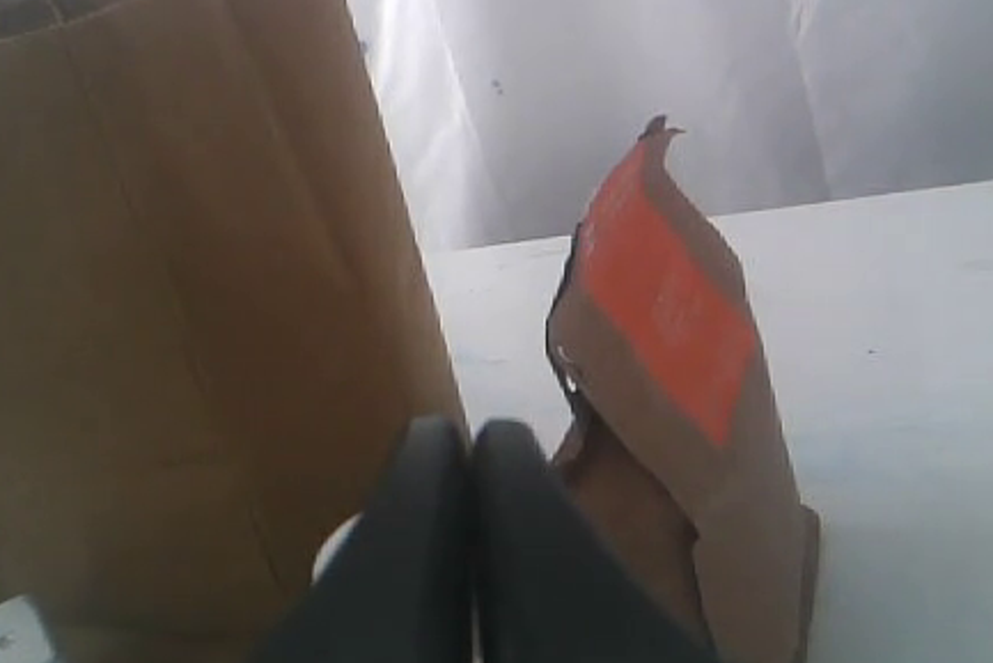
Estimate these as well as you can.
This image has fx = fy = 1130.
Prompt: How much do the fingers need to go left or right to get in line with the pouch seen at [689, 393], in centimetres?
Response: That's 7.8 cm to the right.

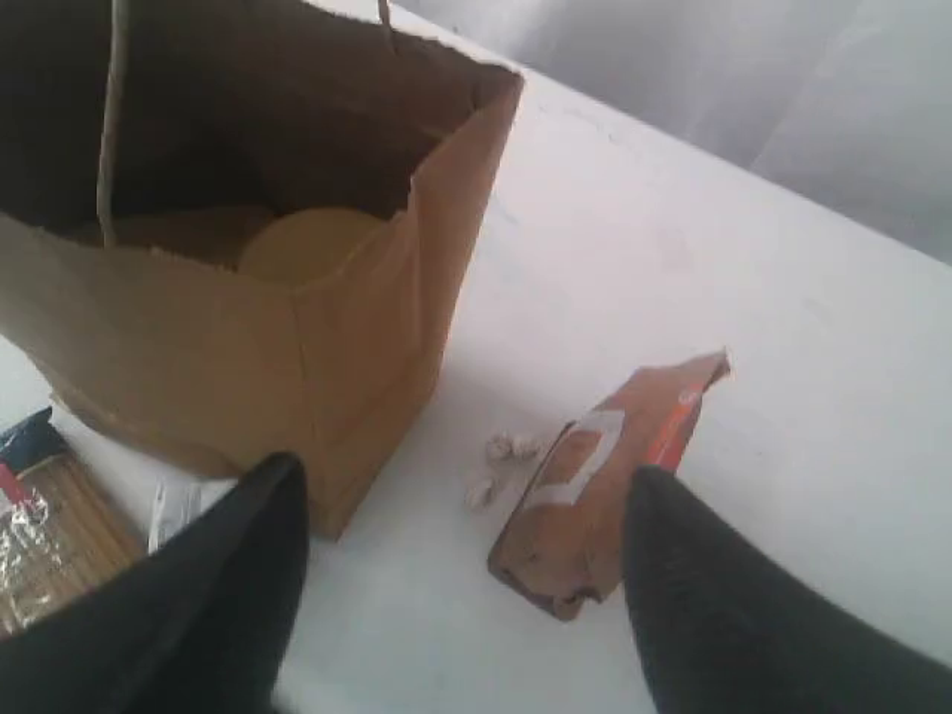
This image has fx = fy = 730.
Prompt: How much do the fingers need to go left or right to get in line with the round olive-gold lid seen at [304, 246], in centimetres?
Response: That's 8.3 cm to the left.

